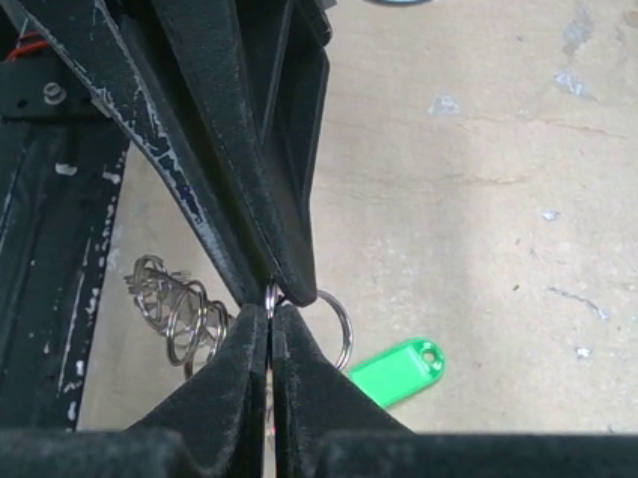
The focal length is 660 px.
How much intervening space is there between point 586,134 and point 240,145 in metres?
0.266

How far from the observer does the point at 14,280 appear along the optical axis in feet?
1.077

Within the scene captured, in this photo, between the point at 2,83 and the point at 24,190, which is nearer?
the point at 24,190

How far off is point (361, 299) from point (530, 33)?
0.636ft

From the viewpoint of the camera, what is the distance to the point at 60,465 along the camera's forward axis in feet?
0.105

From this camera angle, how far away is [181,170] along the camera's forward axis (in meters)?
0.141

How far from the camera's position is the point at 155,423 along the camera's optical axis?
0.079 m

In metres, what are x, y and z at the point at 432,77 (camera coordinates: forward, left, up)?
(0.378, -0.064, 0.092)

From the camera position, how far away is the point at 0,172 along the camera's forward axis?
1.185ft

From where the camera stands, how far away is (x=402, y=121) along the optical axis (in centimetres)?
36.5

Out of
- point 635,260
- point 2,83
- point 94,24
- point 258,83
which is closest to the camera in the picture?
point 94,24

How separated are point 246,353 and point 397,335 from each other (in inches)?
8.04

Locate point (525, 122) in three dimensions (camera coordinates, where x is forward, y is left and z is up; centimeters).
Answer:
(35.8, -11.0, 6.2)

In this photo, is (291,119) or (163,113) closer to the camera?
(163,113)

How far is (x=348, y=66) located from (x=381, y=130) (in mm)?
50

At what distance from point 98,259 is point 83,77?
0.694ft

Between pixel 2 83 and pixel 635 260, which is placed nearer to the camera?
pixel 635 260

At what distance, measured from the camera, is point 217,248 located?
145mm

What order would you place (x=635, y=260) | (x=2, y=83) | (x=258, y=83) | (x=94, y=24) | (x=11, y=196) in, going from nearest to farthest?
(x=94, y=24), (x=258, y=83), (x=635, y=260), (x=11, y=196), (x=2, y=83)

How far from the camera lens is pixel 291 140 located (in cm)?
17.3

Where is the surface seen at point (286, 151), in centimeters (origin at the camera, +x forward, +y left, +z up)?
(16.8, 0.9, 2.3)

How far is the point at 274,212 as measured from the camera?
14.3 cm

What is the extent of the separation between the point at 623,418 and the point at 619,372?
20mm
